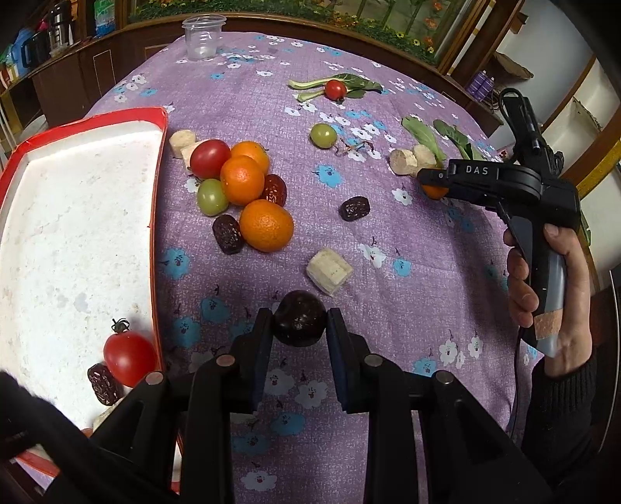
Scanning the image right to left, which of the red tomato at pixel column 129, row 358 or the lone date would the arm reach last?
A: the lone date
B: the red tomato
B
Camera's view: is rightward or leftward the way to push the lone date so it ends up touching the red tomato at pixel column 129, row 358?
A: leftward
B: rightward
A
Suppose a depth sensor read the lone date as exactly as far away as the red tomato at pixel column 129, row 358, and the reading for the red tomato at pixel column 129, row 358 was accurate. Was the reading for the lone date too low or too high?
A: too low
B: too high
A
